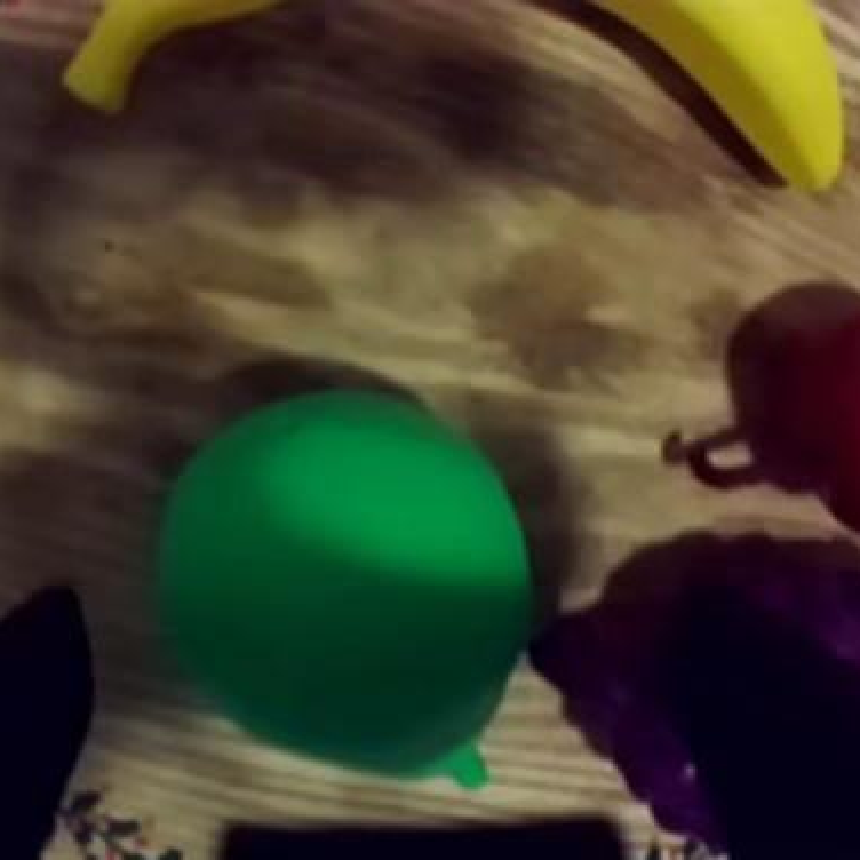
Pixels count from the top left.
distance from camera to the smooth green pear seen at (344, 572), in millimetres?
133
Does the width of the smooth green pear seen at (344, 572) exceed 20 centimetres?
no
